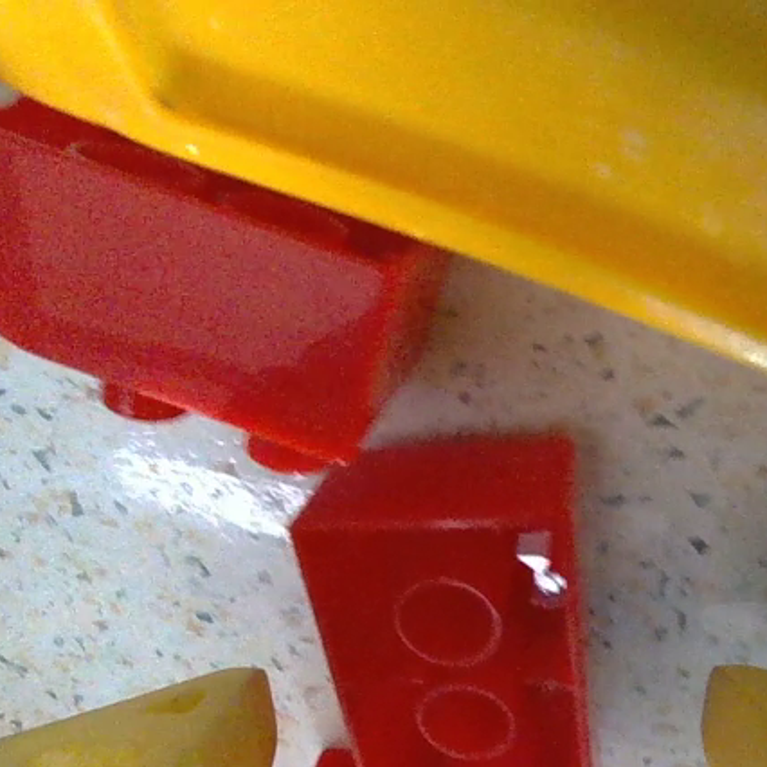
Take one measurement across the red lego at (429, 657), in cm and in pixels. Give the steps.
Physical span ≈ 3.0 cm
Edges: (330, 664), (581, 647)
Span in the image = √((581 − 330)² + (664 − 647)²) = 252 px
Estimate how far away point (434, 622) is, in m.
0.08
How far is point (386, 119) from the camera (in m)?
0.04
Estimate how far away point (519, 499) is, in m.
0.08
